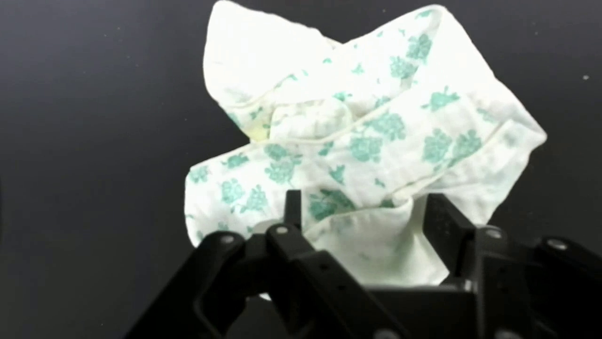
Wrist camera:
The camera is 19.2 centimeters above the work surface.
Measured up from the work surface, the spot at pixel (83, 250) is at 0.0 centimeters.
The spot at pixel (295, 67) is 2.9 centimeters above the work surface.
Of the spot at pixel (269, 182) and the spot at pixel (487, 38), the spot at pixel (487, 38) is lower.
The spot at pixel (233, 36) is 3.4 centimeters above the work surface.
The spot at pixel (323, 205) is 4.9 centimeters above the work surface.
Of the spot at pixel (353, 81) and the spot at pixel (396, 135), the spot at pixel (353, 81) is lower.
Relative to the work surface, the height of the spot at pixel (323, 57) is 2.3 centimeters.
